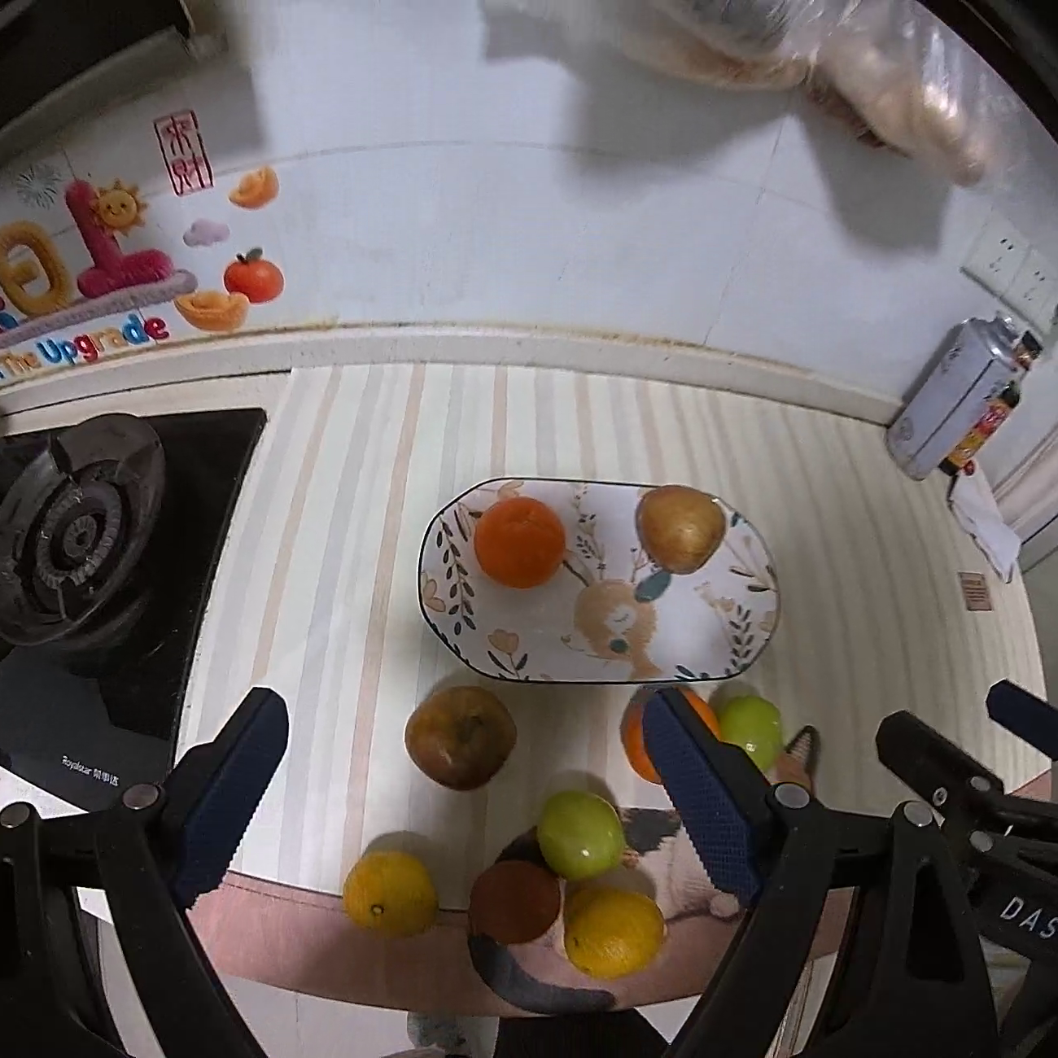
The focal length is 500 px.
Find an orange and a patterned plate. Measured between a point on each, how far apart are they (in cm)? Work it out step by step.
Orange: at (520, 541), depth ≈ 32.5 cm
Patterned plate: at (610, 618), depth ≈ 35.0 cm
Gap in the image plane ≈ 8.9 cm
Depth gap = 35.0 − 32.5 = 2.5 cm
Total distance = √(gap in the image plane² + depth gap²) = √(8.9² + 2.5²) = 9.2 cm
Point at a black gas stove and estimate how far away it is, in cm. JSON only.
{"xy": [41, 622], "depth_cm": 32.1}
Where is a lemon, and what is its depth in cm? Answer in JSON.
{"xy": [388, 894], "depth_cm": 22.7}
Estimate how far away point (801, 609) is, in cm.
35.6
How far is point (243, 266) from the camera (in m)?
0.379
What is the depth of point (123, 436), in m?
0.392
